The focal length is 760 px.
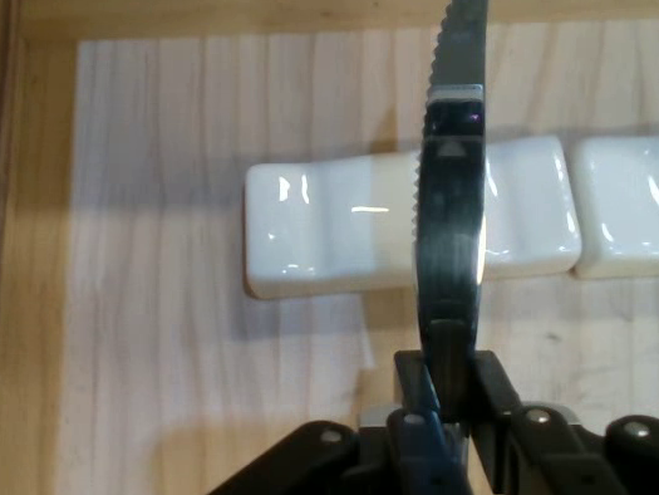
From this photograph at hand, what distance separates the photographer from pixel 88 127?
281 millimetres

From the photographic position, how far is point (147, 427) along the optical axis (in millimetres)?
256

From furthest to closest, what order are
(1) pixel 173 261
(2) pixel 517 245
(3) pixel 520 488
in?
1. (1) pixel 173 261
2. (2) pixel 517 245
3. (3) pixel 520 488

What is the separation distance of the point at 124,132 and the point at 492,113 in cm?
13.4

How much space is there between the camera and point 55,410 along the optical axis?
25.8 centimetres

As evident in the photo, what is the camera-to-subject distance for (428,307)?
0.169 metres

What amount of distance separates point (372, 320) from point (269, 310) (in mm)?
36

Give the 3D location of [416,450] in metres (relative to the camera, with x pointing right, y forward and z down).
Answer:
(0.014, 0.123, 0.033)

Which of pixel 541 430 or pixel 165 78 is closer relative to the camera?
pixel 541 430

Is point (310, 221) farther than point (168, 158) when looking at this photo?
No

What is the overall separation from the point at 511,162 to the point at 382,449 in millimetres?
137

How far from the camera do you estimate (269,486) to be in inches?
4.61

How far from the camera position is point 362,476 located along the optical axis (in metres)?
0.131

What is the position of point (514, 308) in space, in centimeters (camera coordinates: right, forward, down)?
(6.2, 25.8, 2.1)

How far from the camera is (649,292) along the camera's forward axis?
256 mm

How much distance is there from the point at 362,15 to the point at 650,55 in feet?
0.338

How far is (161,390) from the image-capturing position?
259mm

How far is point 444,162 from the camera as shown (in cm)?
16.0

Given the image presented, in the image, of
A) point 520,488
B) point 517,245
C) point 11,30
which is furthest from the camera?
point 517,245

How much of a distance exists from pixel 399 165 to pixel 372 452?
0.135 m

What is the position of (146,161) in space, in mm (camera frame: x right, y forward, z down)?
(-67, 278, -32)

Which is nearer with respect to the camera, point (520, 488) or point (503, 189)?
point (520, 488)

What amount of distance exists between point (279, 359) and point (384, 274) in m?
0.048
